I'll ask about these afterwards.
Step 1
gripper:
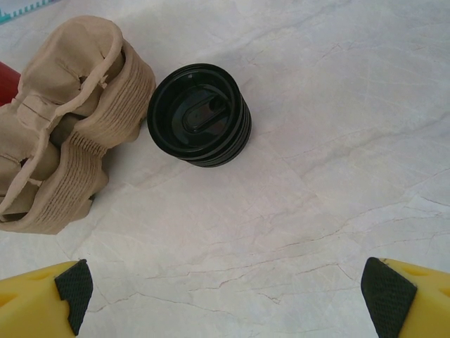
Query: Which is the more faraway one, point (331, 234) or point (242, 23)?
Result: point (242, 23)
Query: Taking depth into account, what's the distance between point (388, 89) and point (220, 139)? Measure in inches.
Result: 7.1 in
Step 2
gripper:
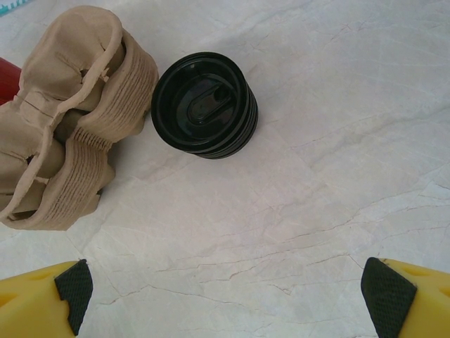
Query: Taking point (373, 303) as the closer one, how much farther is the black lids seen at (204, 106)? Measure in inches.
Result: 6.6 in
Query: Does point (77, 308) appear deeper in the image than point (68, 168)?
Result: no
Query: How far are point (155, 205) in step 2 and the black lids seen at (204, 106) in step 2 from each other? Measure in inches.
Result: 5.0 in
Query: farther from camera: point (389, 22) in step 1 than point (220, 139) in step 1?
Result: yes
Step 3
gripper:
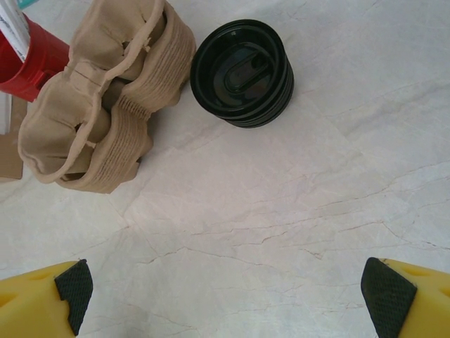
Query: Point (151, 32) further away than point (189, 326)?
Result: no
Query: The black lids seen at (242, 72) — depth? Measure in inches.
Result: 10.2 in
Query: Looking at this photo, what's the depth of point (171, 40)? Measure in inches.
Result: 10.2 in
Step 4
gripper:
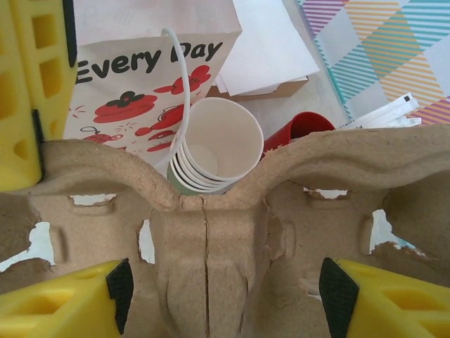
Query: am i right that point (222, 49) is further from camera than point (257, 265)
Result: yes
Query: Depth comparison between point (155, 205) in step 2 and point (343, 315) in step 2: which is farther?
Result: point (155, 205) in step 2
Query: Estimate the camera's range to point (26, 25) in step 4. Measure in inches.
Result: 2.5 in
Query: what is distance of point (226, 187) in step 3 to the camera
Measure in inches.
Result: 12.0 in
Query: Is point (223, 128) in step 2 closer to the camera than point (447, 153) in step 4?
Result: no
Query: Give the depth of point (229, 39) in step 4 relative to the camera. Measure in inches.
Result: 8.4 in
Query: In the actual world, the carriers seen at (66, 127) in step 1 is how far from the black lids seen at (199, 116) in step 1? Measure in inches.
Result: 4.9 in
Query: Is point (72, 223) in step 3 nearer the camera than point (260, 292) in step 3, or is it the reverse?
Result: point (260, 292) in step 3
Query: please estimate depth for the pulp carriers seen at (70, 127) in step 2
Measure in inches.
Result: 9.9 in
